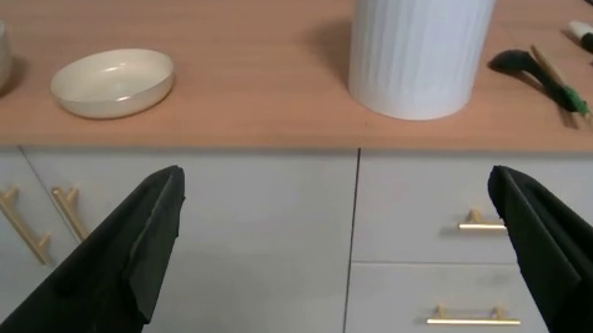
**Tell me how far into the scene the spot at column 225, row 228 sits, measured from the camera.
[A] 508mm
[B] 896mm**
A

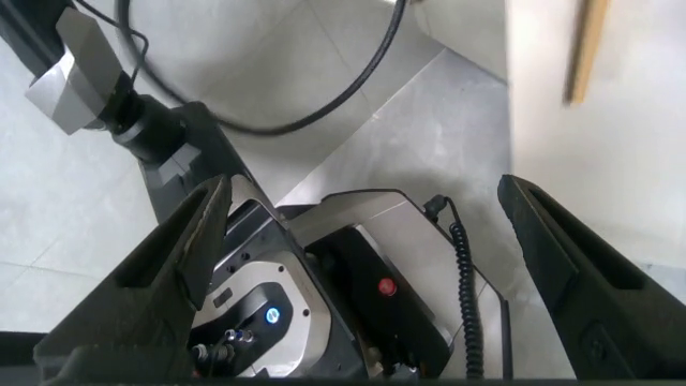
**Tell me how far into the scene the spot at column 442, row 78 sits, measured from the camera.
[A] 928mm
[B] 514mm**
A

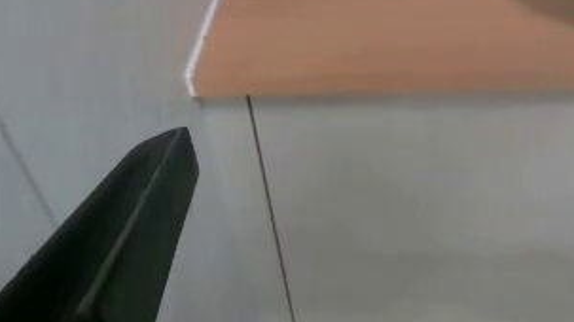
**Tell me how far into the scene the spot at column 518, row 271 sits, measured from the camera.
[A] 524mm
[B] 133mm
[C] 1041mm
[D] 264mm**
A

